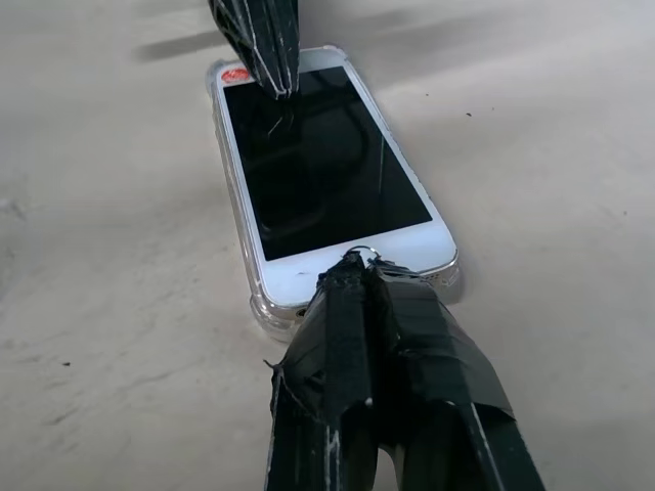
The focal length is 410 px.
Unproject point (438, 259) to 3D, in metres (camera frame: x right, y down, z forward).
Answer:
(0.033, 0.004, 0.115)

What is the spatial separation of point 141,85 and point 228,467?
150 mm

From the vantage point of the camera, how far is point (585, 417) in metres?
0.10

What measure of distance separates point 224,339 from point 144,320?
0.078ft

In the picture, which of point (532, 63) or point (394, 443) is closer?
point (394, 443)

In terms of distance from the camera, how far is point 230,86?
0.15 metres

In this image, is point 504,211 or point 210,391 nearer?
point 210,391

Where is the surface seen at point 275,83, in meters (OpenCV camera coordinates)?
(-0.017, -0.058, 0.145)

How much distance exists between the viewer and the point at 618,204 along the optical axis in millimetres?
129

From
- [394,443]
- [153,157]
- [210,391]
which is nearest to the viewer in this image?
[394,443]

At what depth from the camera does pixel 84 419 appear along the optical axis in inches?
3.89

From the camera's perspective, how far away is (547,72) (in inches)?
6.49

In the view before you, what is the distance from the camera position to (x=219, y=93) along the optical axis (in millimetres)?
152

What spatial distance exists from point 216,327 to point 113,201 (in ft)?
0.20

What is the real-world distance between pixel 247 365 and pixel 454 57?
5.93 inches

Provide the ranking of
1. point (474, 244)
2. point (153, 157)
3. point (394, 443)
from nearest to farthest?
point (394, 443), point (474, 244), point (153, 157)

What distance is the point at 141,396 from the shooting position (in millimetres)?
102

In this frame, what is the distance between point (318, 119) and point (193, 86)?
5.9 centimetres

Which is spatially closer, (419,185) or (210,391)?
(210,391)

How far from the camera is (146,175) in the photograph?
14.1 cm

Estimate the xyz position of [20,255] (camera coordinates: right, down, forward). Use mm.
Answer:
(-94, 3, 125)

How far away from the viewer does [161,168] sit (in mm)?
143

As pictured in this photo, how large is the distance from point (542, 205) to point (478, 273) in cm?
3.6
